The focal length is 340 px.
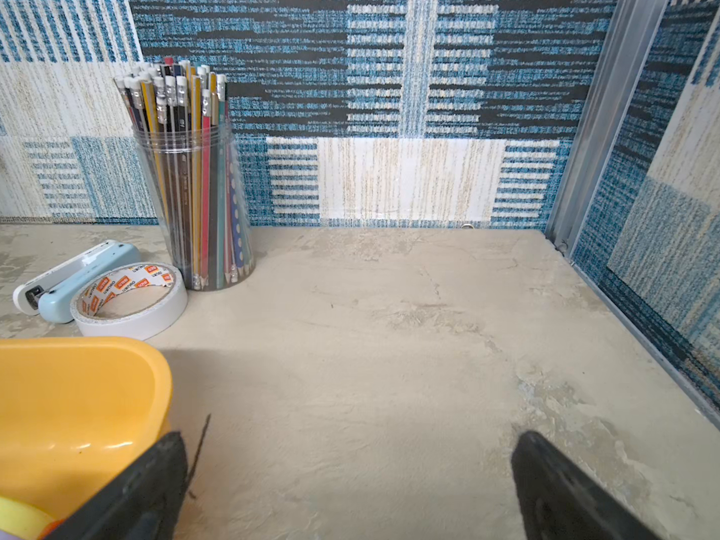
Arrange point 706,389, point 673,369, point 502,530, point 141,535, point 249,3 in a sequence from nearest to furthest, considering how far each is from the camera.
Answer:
1. point 141,535
2. point 502,530
3. point 706,389
4. point 673,369
5. point 249,3

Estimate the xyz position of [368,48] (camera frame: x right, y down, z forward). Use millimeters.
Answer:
(10, -252, 407)

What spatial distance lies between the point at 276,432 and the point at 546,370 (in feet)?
0.71

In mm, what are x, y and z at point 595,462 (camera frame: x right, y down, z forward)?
(150, 114, 221)

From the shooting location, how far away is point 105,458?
0.700 feet

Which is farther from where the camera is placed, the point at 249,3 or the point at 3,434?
the point at 249,3

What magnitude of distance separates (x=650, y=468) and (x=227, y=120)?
1.303 feet

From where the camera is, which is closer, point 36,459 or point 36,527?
point 36,527

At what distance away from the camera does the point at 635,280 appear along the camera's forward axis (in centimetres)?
38.9

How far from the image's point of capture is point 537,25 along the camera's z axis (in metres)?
0.40

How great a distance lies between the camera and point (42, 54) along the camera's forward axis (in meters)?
0.41

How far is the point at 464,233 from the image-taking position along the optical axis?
0.47 meters

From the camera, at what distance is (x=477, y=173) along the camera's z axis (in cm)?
47.9

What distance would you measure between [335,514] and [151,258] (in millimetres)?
344

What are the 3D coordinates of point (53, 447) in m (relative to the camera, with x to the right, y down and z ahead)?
(-0.199, 0.107, 0.216)

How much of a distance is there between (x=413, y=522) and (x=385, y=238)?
310mm

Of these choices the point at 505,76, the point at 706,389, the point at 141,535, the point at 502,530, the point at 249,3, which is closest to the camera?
the point at 141,535

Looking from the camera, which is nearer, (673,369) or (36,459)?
(36,459)

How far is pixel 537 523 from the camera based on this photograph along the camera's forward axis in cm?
8.8

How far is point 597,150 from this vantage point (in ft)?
1.42

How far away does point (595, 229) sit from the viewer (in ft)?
1.49

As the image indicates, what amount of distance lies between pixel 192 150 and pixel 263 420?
0.21m

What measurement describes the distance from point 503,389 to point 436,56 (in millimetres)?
361
